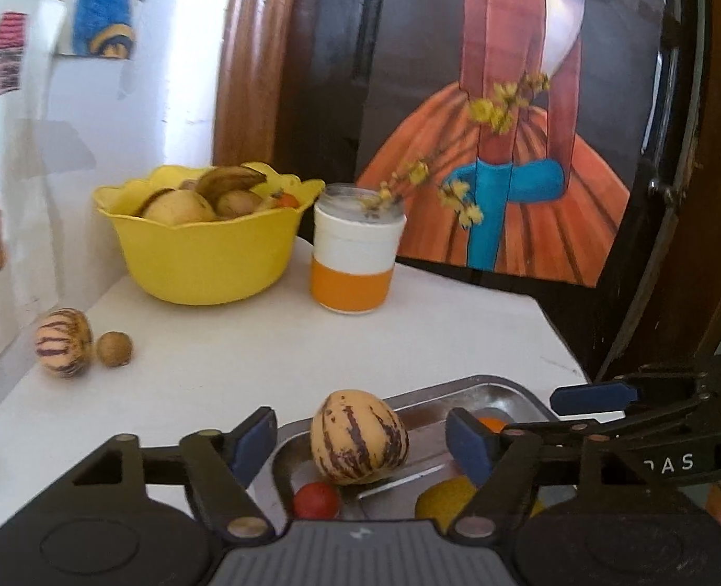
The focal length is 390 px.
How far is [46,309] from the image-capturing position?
242 mm

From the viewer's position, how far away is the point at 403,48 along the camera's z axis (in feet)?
1.823

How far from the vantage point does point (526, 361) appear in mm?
338

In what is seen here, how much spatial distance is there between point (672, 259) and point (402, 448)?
2.814ft

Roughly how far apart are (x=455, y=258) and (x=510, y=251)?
117 millimetres

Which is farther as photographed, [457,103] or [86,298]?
[457,103]

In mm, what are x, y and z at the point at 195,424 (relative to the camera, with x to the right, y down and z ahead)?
(-105, 81, 220)

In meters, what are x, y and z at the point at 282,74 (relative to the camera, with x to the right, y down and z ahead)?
(-0.090, -0.257, 0.395)

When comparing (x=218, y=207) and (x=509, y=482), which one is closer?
(x=509, y=482)

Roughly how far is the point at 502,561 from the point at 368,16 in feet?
2.279

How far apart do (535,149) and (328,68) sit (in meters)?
0.400

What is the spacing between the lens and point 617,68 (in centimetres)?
55.7

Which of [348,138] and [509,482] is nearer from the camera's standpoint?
[509,482]

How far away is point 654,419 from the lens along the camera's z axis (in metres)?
0.113

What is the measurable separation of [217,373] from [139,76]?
0.326 meters

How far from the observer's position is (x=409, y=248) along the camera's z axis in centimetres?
73.4

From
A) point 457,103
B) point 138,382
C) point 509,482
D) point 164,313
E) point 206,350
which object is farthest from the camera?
point 457,103

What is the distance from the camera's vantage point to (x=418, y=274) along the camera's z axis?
468mm

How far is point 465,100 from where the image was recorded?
601mm

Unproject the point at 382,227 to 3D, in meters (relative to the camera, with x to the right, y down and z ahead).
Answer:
(0.019, -0.055, 0.324)

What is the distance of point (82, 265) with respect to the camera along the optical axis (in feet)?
0.950

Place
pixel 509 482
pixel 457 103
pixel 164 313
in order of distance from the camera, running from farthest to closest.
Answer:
pixel 457 103 → pixel 164 313 → pixel 509 482

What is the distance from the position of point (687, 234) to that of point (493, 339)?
0.669 metres
